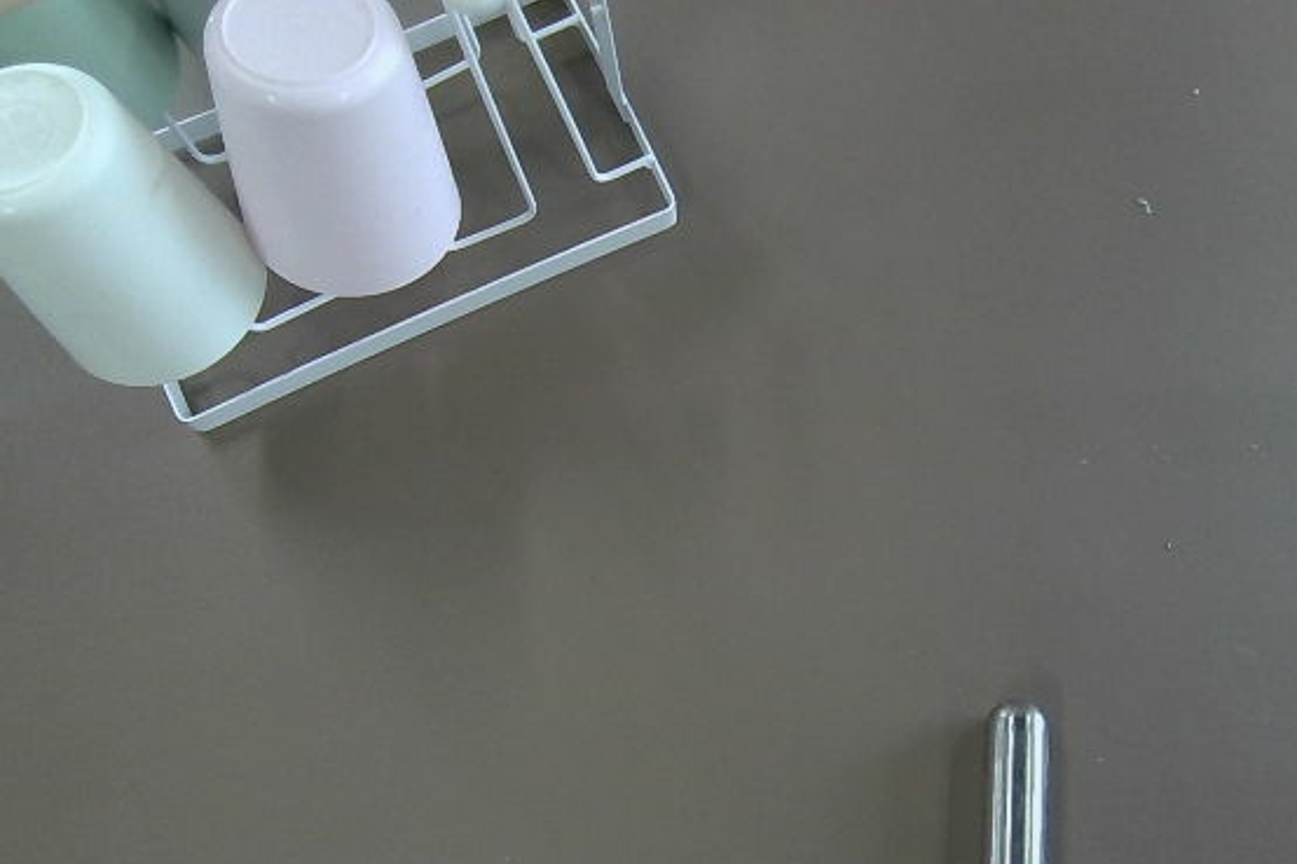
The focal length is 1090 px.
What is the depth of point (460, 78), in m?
0.490
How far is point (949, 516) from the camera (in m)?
0.458
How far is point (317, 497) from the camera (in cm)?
45.6
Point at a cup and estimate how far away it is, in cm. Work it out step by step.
Position in the image: (340, 169)
Opposite edges: (229, 164), (430, 108)
Size in pixels = √((430 - 229)² + (164 - 108)²) = 209 px
Real size ≈ 6.5 cm
Depth = focal length · real size / size in pixels = 1090 · 6.5 / 209 = 33.9 cm
